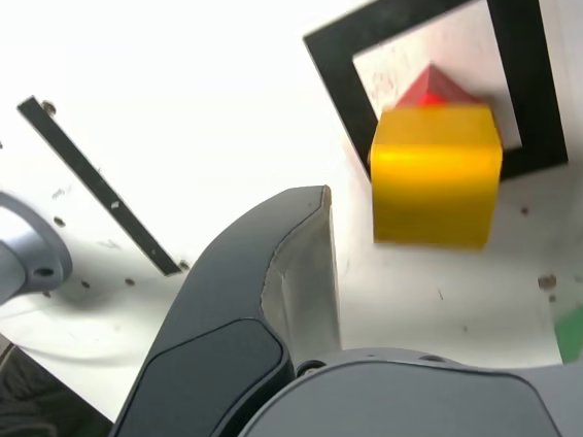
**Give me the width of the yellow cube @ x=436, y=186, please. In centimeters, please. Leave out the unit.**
3.9

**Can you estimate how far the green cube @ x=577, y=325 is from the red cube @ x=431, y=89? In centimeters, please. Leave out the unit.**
19.0

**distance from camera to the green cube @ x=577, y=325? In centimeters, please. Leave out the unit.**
25.2

